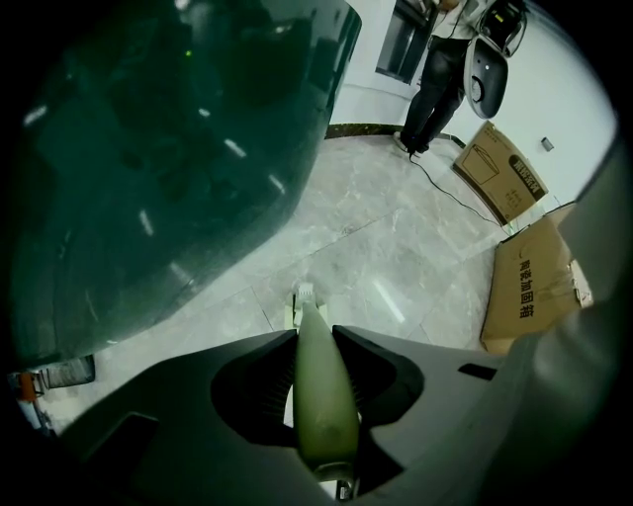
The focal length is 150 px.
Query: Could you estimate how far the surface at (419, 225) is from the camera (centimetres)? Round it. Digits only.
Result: 60
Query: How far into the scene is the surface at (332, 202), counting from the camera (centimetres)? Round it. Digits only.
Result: 58
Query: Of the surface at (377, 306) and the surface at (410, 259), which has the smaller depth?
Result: surface at (377, 306)
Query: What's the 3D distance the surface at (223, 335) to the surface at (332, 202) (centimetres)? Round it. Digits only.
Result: 59
